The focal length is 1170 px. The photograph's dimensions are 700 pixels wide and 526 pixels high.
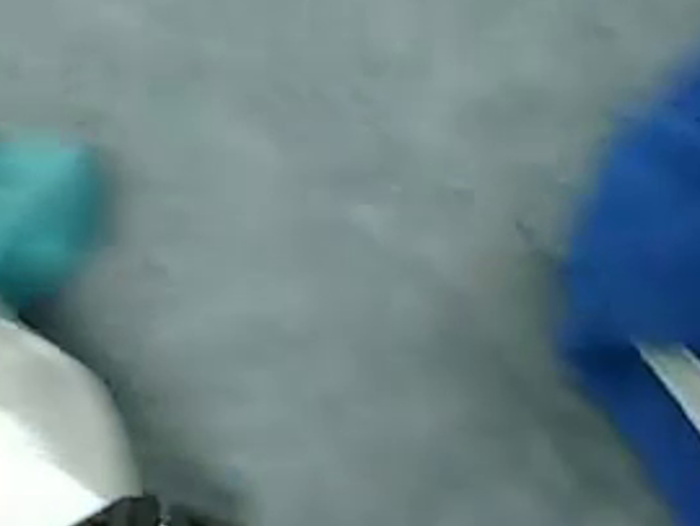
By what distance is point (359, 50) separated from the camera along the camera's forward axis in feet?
1.091

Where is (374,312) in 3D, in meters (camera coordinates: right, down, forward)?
(0.006, 0.013, 0.302)

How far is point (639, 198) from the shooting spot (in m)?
0.300

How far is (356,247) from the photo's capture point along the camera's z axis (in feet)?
1.016

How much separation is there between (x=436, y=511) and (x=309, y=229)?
8.2 centimetres

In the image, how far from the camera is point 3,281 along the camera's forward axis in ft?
1.004

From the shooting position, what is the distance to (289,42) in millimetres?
337

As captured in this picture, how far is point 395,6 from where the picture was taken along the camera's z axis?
0.336 m

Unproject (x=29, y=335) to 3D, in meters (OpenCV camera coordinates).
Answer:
(-0.083, 0.019, 0.296)

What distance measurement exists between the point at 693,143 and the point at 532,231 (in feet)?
0.143

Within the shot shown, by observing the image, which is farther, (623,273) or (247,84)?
(247,84)

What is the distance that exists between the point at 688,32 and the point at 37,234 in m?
0.178

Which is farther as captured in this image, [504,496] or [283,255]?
[283,255]

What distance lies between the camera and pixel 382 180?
316 millimetres

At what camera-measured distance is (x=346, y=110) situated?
32.6cm

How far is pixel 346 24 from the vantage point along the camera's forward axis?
0.337 m

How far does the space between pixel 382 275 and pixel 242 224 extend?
41 mm

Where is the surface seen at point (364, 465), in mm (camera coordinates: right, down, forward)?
(4, 50, 288)

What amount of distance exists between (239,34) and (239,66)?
0.010 metres

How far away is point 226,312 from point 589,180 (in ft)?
0.324
